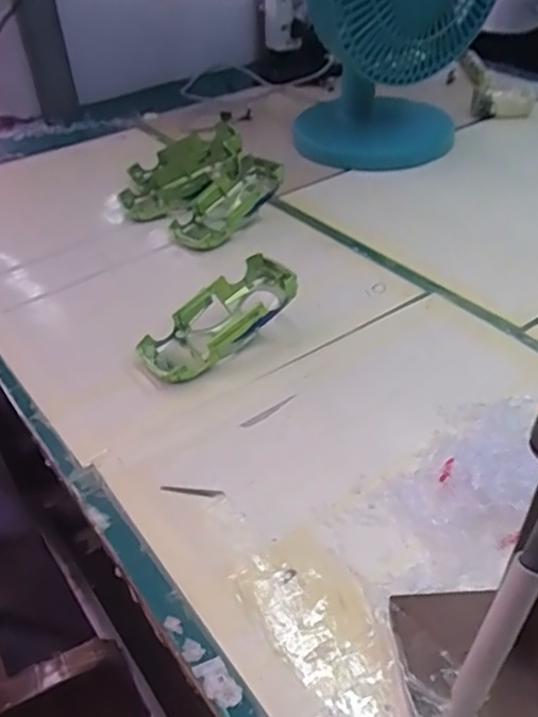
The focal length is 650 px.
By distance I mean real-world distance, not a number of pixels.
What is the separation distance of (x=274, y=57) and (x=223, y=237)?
0.554m

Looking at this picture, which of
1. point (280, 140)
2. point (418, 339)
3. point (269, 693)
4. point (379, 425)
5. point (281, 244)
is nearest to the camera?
point (269, 693)

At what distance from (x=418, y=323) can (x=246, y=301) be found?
0.142m

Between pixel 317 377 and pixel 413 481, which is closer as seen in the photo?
pixel 413 481

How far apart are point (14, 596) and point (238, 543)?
3.331 feet

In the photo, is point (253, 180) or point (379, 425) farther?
point (253, 180)

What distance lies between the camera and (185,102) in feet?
3.150

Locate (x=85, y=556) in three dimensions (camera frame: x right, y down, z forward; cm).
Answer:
(-36.3, 39.1, 128.5)

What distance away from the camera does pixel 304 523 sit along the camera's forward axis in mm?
381

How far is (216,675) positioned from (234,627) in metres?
0.027

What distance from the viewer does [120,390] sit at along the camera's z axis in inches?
18.93

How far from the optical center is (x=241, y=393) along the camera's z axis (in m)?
0.472

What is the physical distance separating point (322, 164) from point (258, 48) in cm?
36.0

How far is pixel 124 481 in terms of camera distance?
41.7cm

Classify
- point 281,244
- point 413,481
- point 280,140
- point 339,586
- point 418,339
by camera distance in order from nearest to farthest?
1. point 339,586
2. point 413,481
3. point 418,339
4. point 281,244
5. point 280,140

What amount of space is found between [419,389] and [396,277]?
143 mm

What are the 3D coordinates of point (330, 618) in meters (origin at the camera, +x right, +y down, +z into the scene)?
(0.032, 0.137, 0.337)

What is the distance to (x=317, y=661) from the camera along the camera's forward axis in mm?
320

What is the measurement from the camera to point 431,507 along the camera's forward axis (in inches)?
15.14

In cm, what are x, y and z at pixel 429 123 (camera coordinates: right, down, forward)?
(19.9, -29.1, 82.2)

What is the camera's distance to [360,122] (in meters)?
0.822

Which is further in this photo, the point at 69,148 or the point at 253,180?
the point at 69,148

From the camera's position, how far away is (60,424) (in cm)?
45.5
